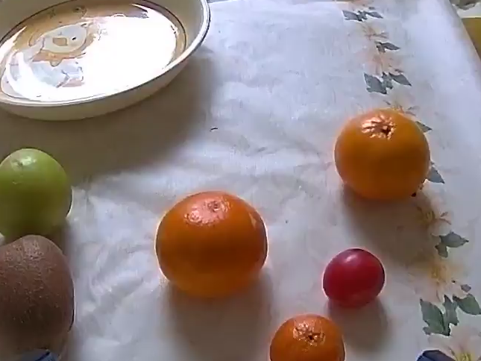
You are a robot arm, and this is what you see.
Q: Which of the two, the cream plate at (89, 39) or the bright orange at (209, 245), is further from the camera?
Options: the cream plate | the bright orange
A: the cream plate
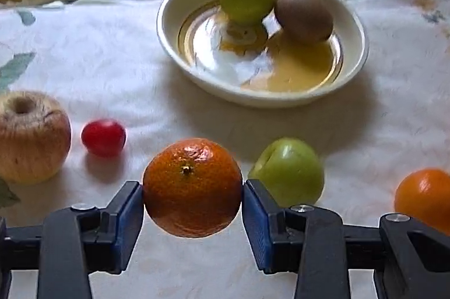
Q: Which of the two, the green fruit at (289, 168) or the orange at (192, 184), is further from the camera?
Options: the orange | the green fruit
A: the green fruit
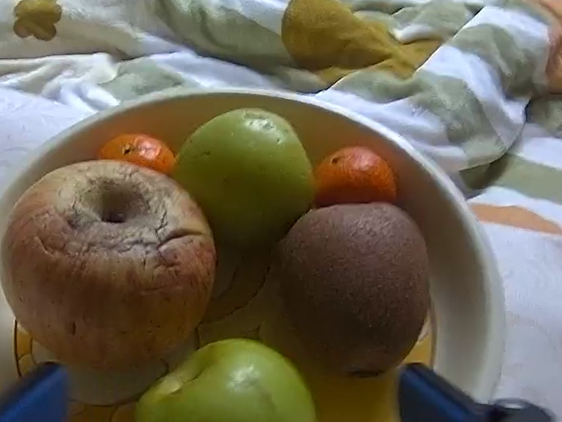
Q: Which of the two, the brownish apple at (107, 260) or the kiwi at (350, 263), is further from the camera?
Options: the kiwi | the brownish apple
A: the kiwi
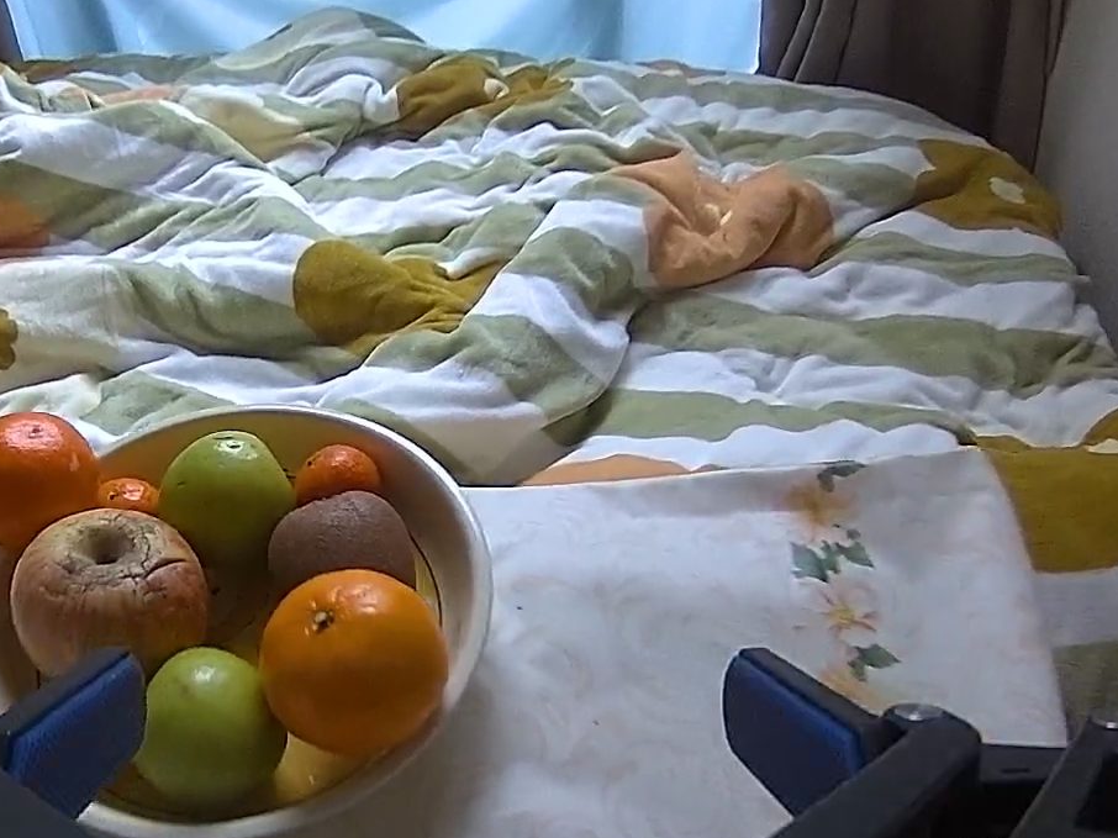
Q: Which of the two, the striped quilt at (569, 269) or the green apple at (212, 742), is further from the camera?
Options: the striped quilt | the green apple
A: the striped quilt
